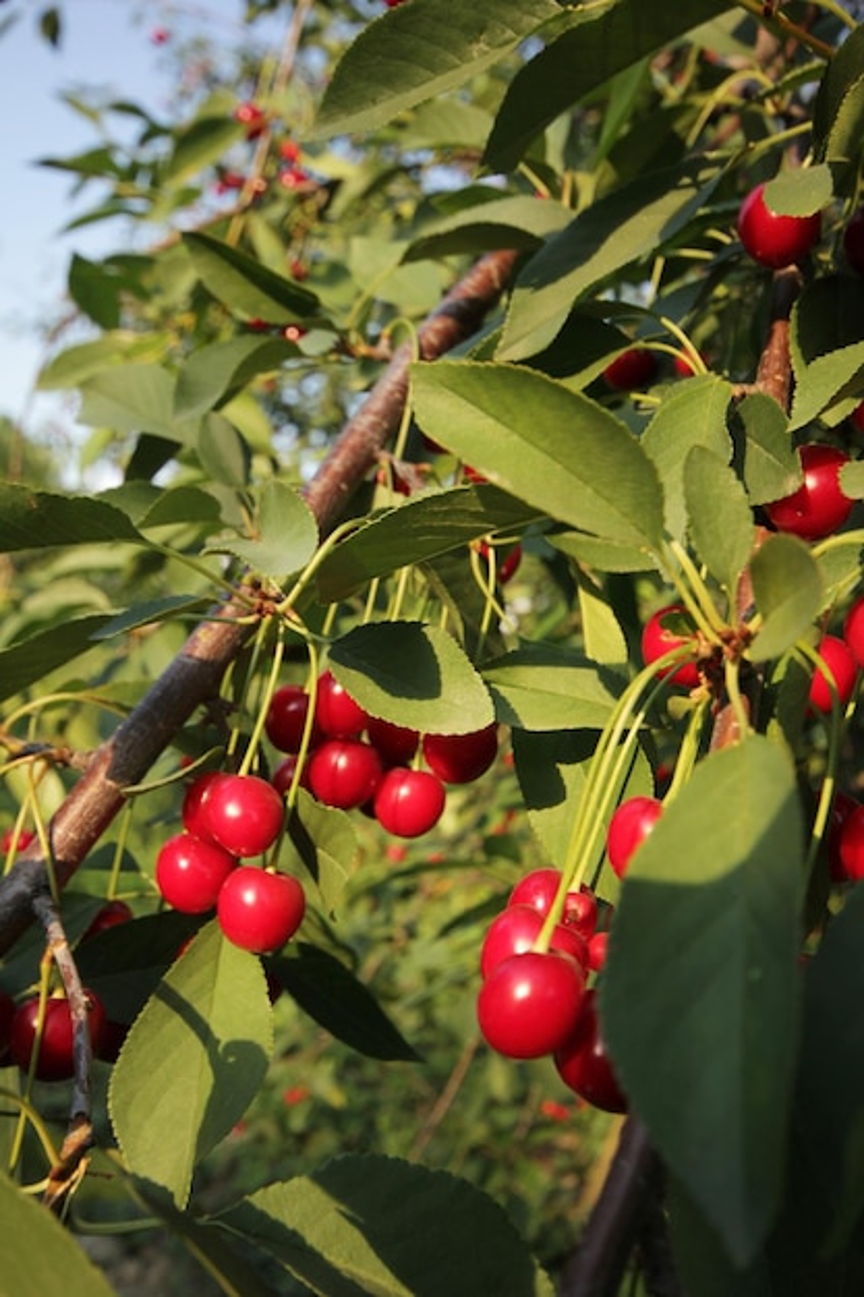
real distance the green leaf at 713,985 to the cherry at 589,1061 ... 64mm
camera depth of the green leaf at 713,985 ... 267mm
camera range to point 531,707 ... 376mm
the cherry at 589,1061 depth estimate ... 324mm
